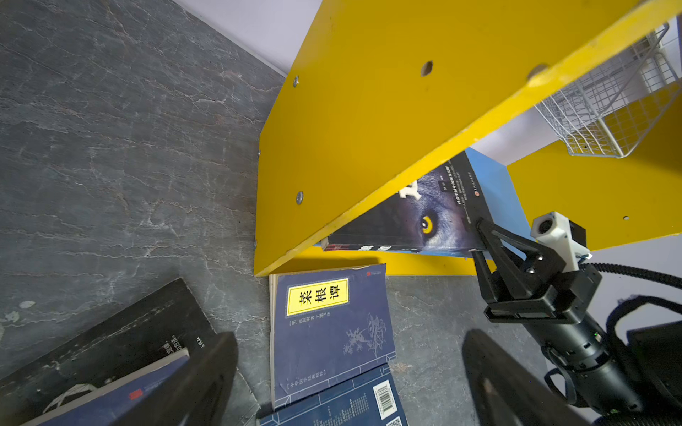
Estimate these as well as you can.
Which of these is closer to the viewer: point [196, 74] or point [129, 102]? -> The closer one is point [129, 102].
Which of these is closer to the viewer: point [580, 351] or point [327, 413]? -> The closer one is point [580, 351].
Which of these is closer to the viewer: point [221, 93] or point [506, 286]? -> The closer one is point [506, 286].
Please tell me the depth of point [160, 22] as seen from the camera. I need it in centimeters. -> Close to 34.2 cm.
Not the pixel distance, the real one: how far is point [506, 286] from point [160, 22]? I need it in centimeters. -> The distance is about 55.6 cm.
